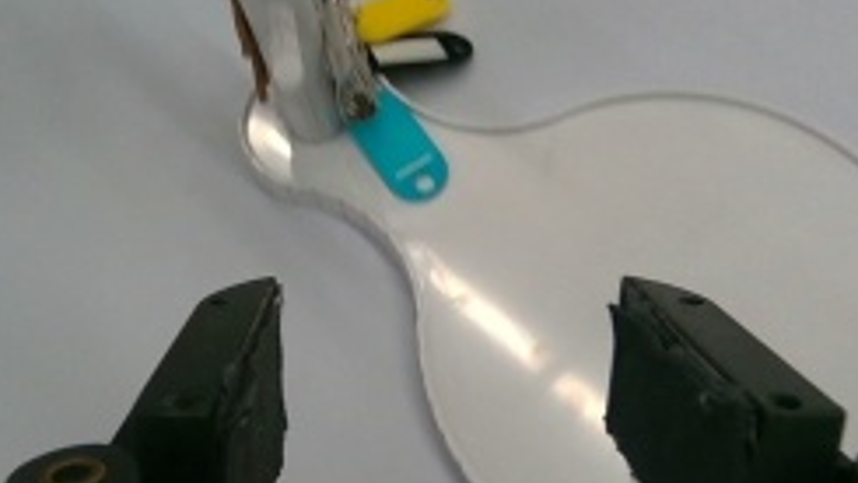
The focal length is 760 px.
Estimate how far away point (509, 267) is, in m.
0.255
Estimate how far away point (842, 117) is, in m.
0.269
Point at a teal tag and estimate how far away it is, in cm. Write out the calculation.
Pixel: (407, 162)
Endpoints: (374, 114), (433, 197)
Apparent span = √((433 - 374)² + (197 - 114)²) = 102 px
True span ≈ 3.8 cm
Distance = focal length × true span / apparent span = 760 × 3.8 / 102 = 28.3 cm
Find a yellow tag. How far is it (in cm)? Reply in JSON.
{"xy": [393, 15], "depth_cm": 29.0}
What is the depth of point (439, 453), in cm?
24.9
